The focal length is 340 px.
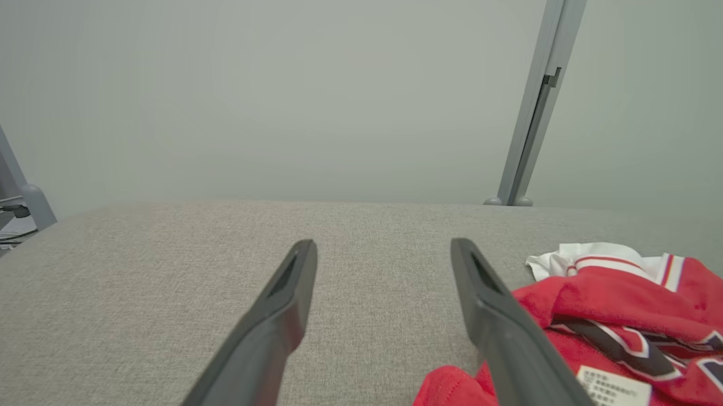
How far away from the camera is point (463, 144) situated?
66.0 centimetres

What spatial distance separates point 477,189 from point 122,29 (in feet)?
2.280

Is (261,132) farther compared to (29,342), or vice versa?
(261,132)

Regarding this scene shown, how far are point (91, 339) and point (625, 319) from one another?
0.324 metres

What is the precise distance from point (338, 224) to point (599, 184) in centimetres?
64.5

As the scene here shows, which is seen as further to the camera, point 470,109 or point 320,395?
point 470,109

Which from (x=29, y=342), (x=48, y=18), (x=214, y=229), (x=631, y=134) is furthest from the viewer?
(x=631, y=134)

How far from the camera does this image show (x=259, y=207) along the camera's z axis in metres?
0.403

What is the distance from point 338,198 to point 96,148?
47.0 cm

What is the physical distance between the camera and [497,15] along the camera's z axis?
1.820 feet

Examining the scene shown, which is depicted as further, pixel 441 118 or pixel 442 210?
pixel 441 118

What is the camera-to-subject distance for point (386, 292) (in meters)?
0.257

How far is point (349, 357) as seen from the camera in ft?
0.676

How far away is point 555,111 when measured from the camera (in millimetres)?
633

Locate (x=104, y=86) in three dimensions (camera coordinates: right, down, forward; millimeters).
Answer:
(-448, -204, 629)

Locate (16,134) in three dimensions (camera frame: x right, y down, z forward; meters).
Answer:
(-0.655, -0.129, 0.675)

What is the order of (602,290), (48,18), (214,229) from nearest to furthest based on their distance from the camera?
1. (602,290)
2. (214,229)
3. (48,18)

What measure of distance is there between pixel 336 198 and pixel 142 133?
379mm

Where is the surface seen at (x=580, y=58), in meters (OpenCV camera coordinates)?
(0.394, -0.262, 0.586)

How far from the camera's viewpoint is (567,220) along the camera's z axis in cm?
37.6

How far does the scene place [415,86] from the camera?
61.4cm

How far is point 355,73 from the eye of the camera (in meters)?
0.607

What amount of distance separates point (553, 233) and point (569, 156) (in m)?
0.418
